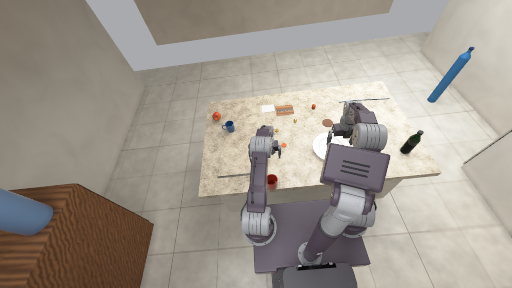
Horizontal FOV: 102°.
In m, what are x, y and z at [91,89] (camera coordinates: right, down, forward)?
(-1.990, -0.659, 2.502)

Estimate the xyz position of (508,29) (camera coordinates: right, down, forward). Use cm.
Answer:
(266.8, -121.0, 218.6)

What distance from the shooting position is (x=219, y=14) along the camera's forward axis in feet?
13.339

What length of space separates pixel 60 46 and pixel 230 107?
1924 mm

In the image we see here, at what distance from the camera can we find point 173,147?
2.811m

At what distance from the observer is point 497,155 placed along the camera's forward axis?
1.852 meters

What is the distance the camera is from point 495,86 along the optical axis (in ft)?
7.763

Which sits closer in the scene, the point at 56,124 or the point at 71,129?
the point at 56,124

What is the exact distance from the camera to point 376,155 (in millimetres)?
318

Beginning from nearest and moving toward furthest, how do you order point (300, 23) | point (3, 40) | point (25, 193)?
point (25, 193)
point (3, 40)
point (300, 23)

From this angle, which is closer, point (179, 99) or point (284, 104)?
point (284, 104)

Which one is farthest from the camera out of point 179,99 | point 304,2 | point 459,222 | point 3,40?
point 304,2

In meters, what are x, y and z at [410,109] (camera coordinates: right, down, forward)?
(2.051, -0.458, 2.746)

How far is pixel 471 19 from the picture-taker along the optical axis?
254.5 centimetres

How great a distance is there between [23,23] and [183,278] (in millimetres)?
2707

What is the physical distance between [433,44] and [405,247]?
3058mm

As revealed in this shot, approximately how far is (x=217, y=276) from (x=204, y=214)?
0.601 meters

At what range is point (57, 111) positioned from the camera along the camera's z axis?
2059 millimetres

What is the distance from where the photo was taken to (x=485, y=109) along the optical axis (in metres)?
2.500

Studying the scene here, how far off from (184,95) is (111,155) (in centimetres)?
138.5

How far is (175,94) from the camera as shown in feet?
11.352

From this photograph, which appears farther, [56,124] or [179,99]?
[179,99]

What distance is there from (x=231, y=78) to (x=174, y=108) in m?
1.070
